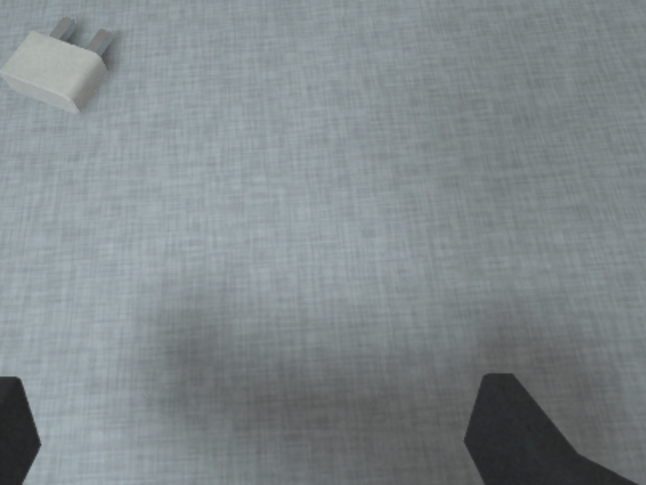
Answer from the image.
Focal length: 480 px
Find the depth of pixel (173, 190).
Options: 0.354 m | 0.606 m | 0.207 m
0.207 m

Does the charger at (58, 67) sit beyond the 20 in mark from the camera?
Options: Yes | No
No

